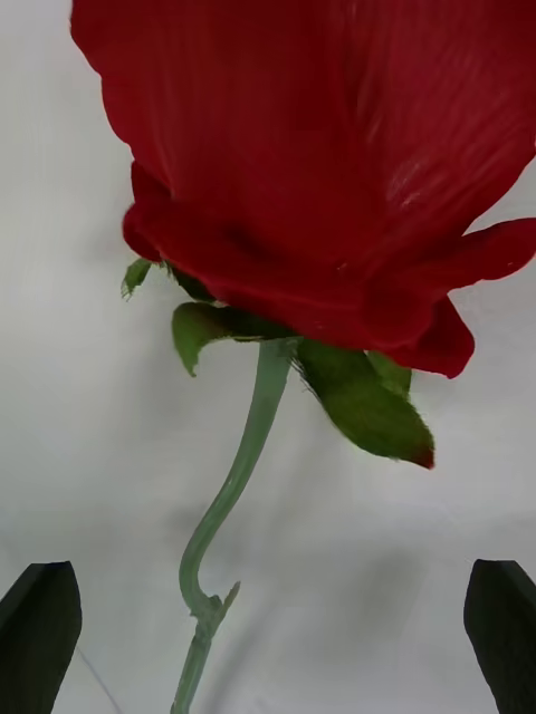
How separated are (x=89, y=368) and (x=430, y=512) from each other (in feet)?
0.360

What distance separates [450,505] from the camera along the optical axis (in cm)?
12.7

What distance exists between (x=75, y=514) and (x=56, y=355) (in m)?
0.054

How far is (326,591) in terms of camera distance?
13.7 centimetres

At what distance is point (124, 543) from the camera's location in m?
0.143

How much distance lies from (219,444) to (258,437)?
0.48 inches

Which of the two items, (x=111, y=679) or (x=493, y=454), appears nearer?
(x=493, y=454)

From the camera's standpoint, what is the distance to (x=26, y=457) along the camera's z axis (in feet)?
0.463

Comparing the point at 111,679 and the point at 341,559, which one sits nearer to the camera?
the point at 341,559

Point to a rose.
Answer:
(323, 167)

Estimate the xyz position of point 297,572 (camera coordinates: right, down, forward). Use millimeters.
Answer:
(11, 67, 137)

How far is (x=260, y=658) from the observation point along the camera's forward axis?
0.146 meters

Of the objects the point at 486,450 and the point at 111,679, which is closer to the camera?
the point at 486,450

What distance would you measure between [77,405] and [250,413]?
2.13 inches

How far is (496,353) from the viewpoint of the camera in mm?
117

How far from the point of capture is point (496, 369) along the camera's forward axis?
0.117 meters

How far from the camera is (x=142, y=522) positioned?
14.1 centimetres

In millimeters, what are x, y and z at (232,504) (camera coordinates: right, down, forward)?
(-9, 45, 135)
